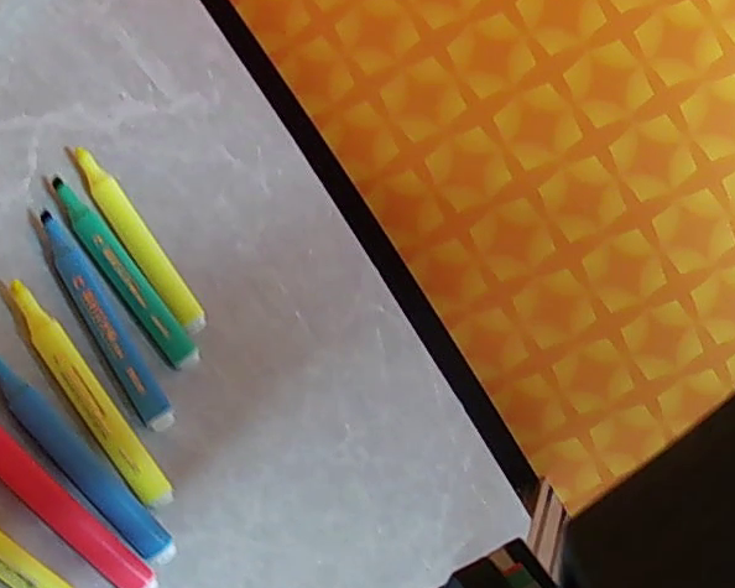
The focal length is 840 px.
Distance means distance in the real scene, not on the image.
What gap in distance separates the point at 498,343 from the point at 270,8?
1.265ft

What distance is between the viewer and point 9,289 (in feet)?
1.174

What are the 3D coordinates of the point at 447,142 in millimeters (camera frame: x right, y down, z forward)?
(73, -136, 746)

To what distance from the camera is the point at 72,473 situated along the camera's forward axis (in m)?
0.327

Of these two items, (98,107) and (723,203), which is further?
(723,203)

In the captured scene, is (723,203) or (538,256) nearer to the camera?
(723,203)

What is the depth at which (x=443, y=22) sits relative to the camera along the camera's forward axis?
71.3 centimetres

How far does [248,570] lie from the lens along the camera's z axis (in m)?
0.401

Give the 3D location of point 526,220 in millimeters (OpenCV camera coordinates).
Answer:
(144, -66, 746)

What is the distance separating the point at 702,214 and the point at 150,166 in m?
0.472

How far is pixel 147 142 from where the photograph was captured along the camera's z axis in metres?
0.512

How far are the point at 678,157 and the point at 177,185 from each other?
1.411 ft

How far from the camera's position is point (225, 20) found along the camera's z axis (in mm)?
732

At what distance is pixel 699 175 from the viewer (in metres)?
0.685

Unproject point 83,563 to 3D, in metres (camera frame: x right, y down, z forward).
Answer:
(-0.117, 0.111, 0.318)

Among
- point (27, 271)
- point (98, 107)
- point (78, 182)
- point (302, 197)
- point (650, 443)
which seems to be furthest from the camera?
point (650, 443)

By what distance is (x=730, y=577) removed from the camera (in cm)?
7.7

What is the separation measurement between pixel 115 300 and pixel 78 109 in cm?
13.6

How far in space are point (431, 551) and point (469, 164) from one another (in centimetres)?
35.2

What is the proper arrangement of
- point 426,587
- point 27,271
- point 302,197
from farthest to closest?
point 302,197
point 426,587
point 27,271

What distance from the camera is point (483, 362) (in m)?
0.799

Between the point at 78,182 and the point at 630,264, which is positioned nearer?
the point at 78,182
